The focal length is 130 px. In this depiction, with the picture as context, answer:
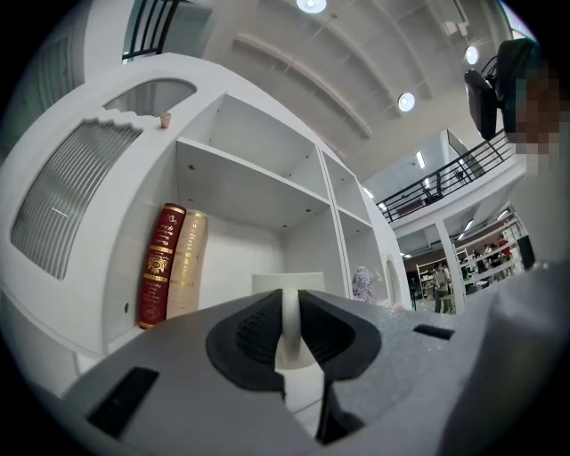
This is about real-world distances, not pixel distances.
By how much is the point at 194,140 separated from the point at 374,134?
590.5 cm

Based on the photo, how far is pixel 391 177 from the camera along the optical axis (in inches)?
177.52

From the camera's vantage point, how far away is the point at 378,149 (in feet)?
12.979

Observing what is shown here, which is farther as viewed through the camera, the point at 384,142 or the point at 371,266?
the point at 384,142

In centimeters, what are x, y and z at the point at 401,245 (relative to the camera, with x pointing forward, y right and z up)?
(398.2, 413.4, -69.0)

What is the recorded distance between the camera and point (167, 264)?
17.5cm

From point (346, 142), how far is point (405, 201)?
2.872 m

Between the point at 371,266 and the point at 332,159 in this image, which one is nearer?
the point at 371,266

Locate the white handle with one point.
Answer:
[291,327]

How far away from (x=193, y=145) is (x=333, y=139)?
205.94 inches

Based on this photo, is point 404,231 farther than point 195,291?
Yes

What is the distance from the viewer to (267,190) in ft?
1.015

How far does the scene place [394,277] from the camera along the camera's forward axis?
113.0 centimetres

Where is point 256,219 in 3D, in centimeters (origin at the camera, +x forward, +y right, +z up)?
(43.3, -9.8, 2.2)

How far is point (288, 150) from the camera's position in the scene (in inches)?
20.76

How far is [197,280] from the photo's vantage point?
0.745ft

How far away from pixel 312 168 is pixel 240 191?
0.304 meters

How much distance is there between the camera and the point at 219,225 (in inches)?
15.88
